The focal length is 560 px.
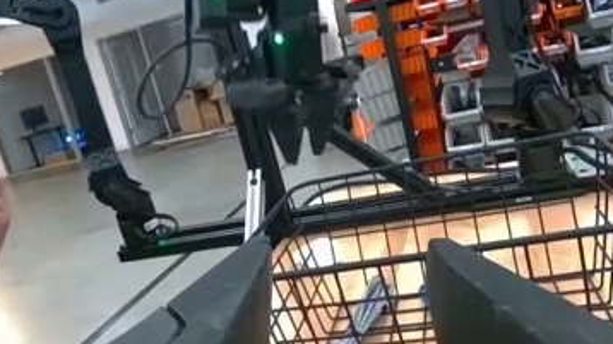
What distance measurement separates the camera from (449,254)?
96mm

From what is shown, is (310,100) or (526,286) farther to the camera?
(310,100)

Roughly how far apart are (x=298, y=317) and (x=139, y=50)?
4.801 metres

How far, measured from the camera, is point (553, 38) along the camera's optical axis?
216.8 centimetres

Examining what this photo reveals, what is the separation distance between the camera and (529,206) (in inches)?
27.02

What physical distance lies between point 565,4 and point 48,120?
4269 mm

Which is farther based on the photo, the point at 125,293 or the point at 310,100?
the point at 125,293

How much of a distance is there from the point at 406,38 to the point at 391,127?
44.2 cm

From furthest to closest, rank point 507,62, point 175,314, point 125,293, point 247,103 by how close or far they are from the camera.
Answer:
point 125,293, point 507,62, point 247,103, point 175,314

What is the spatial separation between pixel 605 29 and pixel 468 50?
0.496 metres

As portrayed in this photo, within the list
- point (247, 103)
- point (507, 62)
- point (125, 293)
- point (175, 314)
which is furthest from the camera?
point (125, 293)

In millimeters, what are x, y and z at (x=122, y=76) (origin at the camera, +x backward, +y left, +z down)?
(-4971, 1677, -873)

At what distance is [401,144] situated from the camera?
8.775 feet

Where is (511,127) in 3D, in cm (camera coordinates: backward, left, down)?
(-67.8, -24.9, -5.4)

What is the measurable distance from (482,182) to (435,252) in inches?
26.49

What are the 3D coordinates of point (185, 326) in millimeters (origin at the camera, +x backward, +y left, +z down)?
(-68, 15, 19)

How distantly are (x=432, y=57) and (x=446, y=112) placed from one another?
26.0 centimetres

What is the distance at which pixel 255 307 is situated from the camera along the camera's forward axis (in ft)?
0.271

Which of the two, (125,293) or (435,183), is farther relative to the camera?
(125,293)

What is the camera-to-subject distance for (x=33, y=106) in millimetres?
4833

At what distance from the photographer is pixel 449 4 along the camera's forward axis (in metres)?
2.147

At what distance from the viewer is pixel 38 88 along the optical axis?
4.823 metres

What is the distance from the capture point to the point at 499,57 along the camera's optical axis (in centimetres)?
66.8
